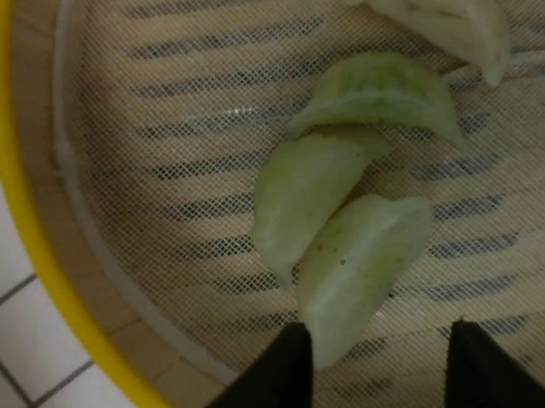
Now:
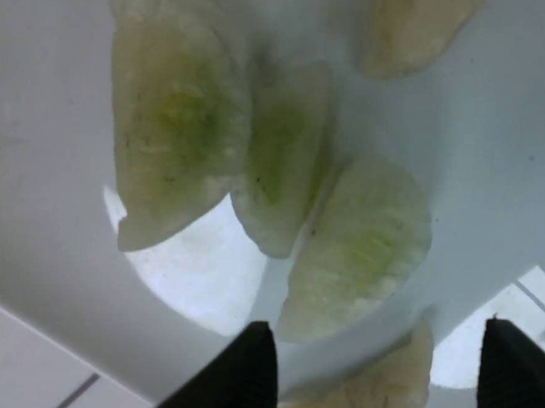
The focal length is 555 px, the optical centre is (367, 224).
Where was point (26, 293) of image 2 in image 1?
out of view
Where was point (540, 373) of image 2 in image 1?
on the gripper
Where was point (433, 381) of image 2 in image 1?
out of view
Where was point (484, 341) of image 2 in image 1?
on the gripper
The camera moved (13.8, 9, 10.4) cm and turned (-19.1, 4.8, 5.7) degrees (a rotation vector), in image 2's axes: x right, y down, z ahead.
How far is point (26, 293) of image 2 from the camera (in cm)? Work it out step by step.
In image 1: out of view, so can't triangulate
Depth by eye ≈ 15.4 cm
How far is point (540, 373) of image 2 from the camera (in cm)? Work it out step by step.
In image 1: it moves with the camera, so can't triangulate
Depth by eye ≈ 9.1 cm
